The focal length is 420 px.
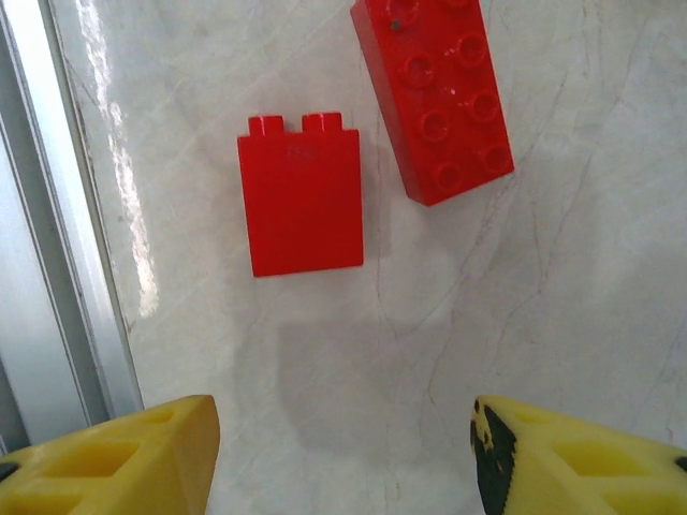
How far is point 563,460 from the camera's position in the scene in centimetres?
6.3

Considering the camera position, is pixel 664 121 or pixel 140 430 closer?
pixel 140 430

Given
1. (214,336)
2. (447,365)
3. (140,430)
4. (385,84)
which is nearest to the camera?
(140,430)

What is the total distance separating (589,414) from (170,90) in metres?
0.224

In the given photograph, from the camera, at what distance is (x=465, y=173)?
131 mm

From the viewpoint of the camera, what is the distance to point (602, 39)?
146 mm

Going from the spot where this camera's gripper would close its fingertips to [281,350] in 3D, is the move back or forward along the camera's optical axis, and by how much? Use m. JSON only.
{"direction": "forward", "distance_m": 0.067}

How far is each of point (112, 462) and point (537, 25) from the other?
6.70 inches

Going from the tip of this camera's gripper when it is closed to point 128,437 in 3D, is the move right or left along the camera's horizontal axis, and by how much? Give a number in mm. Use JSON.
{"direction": "left", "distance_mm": 37}

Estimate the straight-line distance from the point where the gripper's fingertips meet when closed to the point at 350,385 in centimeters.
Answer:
7.9

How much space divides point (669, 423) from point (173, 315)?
243 millimetres

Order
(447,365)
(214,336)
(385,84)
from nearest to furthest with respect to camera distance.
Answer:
(385,84) → (214,336) → (447,365)

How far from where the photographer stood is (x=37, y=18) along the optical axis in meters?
0.116

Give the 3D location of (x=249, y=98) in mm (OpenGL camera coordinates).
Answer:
(-28, 50, -131)

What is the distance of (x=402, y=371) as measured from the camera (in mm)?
172

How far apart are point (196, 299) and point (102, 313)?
0.031m

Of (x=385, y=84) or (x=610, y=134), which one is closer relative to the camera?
(x=385, y=84)

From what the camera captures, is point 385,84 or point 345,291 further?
point 345,291

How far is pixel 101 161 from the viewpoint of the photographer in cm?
12.9

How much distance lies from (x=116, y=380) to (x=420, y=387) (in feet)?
0.385

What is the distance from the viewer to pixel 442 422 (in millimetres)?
184

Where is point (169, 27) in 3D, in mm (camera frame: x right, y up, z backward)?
(-49, 68, -122)

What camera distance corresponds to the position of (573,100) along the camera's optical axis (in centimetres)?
15.1

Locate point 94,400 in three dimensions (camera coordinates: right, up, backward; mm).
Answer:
(-89, -52, -153)

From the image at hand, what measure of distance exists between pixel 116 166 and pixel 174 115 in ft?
0.080

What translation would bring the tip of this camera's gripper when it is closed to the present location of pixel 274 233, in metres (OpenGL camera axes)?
(-0.019, 0.042, -0.024)

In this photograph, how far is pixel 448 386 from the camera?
179 millimetres
